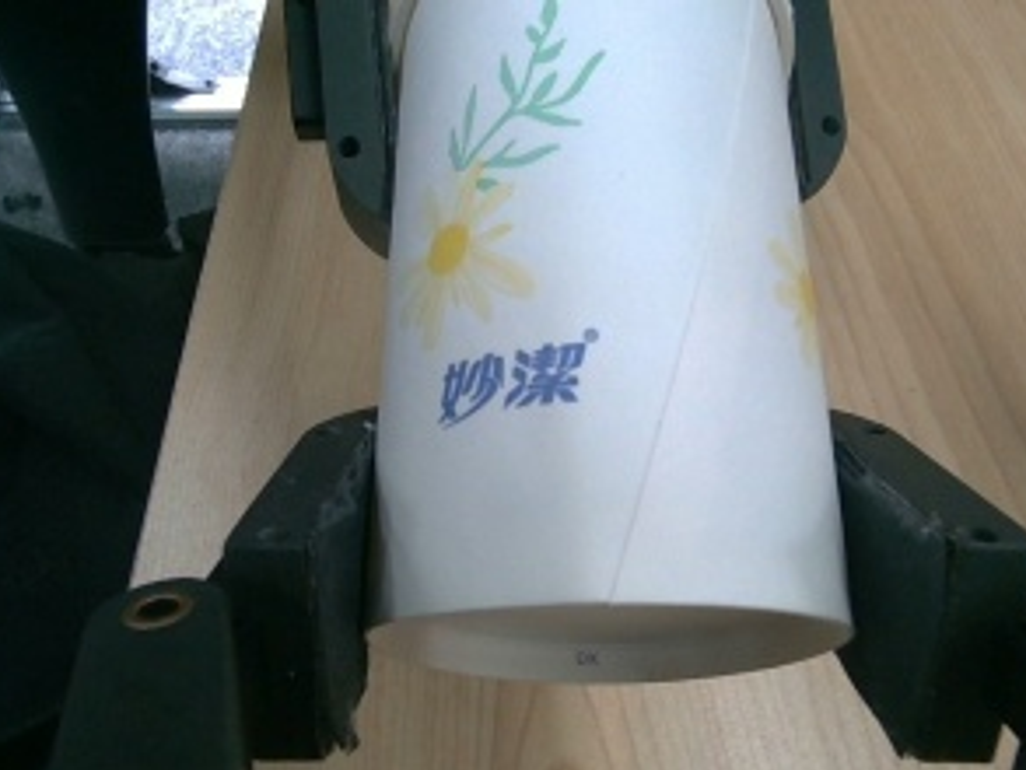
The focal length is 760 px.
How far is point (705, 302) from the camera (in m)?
0.073
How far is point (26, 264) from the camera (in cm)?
28.0
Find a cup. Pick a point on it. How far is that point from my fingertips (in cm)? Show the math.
Where the fingertips would meet: pixel (584, 463), depth ≈ 11.2 cm
Cup: pixel (607, 435), depth ≈ 6.9 cm
Forward = object depth - fingertip depth = 6.9 - 11.2 = -4.3 cm
Right of the fingertips ≈ -0.1 cm
Down from the fingertips ≈ -0.5 cm
Straight-line distance = sqrt(forward^2 + right^2 + down^2) = sqrt((-4.3)^2 + (-0.1)^2 + (-0.5)^2) = 4.3 cm
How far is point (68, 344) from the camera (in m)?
0.266
